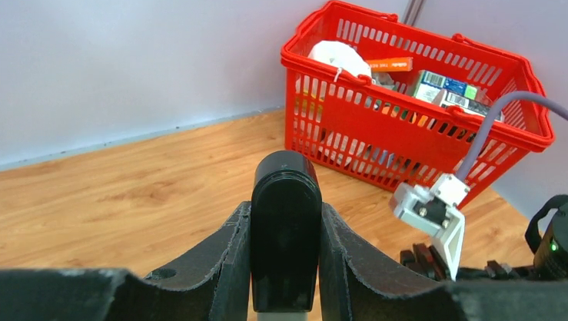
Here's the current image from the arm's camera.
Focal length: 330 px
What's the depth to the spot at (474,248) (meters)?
0.617 meters.

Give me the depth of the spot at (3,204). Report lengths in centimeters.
55.0 centimeters.

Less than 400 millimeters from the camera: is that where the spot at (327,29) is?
No.

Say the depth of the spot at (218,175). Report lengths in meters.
0.662 meters.

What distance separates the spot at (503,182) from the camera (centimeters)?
77.7 centimeters.

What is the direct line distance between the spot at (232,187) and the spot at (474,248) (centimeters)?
47.6 centimeters.

